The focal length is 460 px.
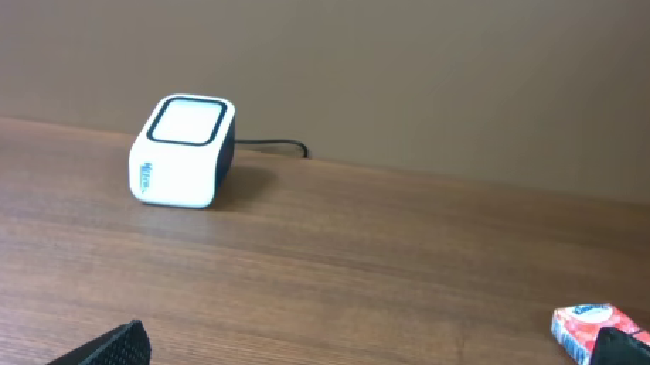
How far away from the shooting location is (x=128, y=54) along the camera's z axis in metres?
0.624

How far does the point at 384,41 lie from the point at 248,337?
385 mm

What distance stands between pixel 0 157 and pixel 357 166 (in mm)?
431

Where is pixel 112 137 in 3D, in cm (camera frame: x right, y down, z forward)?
(-28.7, -6.1, 65.6)

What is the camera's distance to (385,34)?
55.9 centimetres

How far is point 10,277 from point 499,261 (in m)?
0.431

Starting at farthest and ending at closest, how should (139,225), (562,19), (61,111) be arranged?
(61,111) > (562,19) > (139,225)

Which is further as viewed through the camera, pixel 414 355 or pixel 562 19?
pixel 562 19

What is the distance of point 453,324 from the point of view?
1.203ft

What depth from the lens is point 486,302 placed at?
0.394 m

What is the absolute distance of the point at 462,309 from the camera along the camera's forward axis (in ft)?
1.256

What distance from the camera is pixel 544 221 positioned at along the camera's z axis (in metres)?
0.531

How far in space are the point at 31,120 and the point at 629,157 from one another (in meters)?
0.828

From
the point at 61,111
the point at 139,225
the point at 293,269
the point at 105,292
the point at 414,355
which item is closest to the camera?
the point at 414,355

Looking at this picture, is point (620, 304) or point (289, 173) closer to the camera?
point (620, 304)

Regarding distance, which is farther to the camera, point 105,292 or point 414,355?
point 105,292

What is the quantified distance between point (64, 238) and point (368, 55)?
1.258ft

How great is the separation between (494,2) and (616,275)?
33.4 centimetres

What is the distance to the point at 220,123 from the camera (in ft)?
1.704

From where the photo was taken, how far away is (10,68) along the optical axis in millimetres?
659

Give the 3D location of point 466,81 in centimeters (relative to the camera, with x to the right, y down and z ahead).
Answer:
(18.1, -12.9, 56.8)

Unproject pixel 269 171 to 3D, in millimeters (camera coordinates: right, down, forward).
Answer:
(-68, -14, 594)

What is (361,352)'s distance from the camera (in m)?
0.337
